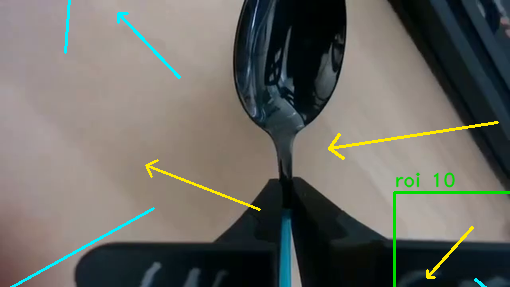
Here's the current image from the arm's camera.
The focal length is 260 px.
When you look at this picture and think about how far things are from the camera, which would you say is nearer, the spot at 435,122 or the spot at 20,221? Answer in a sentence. Comparing how far the spot at 435,122 and the spot at 20,221 are from the camera, the nearer is the spot at 20,221.
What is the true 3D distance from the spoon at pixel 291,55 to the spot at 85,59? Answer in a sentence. From the spoon at pixel 291,55 to the spot at 85,59 it is 8.8 cm.
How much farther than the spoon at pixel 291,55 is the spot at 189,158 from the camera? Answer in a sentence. The spot at 189,158 sits deeper in the scene than the spoon at pixel 291,55, by 3.0 cm.
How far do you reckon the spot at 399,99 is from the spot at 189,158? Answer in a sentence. The estimated distance from the spot at 189,158 to the spot at 399,99 is 11.2 cm.
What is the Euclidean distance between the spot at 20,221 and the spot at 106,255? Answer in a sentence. The estimated distance from the spot at 106,255 to the spot at 20,221 is 11.6 cm.
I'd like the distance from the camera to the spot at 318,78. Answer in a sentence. The z-distance from the camera to the spot at 318,78 is 9.6 cm.
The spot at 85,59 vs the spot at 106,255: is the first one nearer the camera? no
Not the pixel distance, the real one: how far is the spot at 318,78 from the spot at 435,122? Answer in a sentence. The distance from the spot at 318,78 to the spot at 435,122 is 8.9 cm.
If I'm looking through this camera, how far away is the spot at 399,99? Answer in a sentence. Looking through the camera, the spot at 399,99 is about 13.6 cm away.
